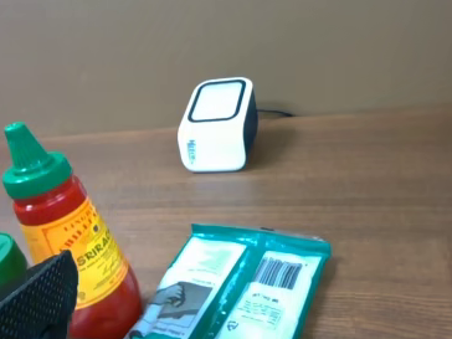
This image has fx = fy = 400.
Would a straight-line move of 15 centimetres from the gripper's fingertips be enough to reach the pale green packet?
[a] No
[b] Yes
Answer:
a
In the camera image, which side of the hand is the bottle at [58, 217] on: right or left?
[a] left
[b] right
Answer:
a
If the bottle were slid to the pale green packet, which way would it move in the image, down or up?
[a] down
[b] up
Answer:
a
